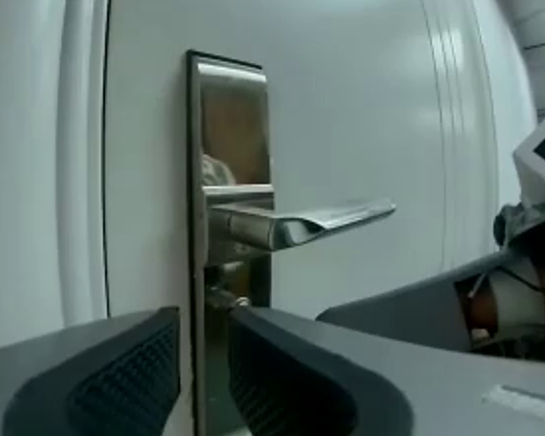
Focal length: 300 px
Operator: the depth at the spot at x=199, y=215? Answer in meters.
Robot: roughly 0.199 meters
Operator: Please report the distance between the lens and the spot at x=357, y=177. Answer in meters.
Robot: roughly 0.331 meters
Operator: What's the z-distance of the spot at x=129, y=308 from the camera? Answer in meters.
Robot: roughly 0.180 meters
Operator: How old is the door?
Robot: Can't tell from the photo.
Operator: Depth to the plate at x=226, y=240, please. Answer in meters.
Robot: roughly 0.213 meters
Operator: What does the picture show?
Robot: A gripper with dark, textured jaws is in front of a white door with a shiny metal lever handle.
